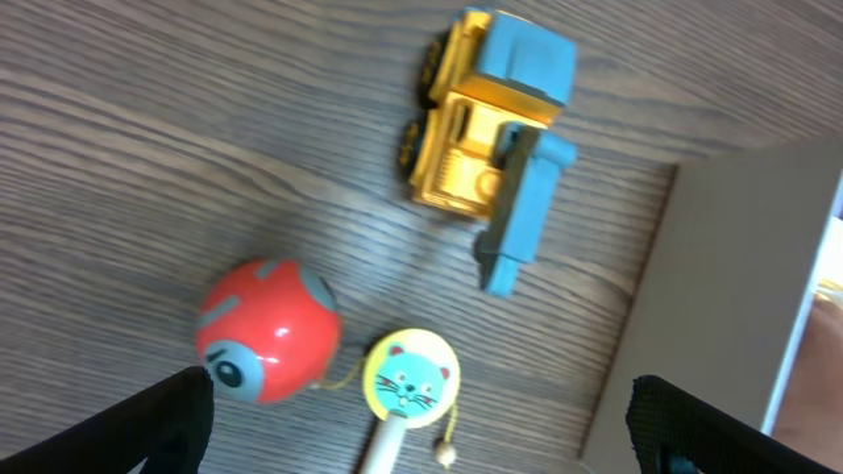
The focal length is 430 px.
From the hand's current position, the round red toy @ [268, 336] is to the left.
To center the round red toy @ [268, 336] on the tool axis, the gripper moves 5.6 cm to the left and 2.9 cm down.
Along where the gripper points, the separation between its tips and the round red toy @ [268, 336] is 5.3 cm.
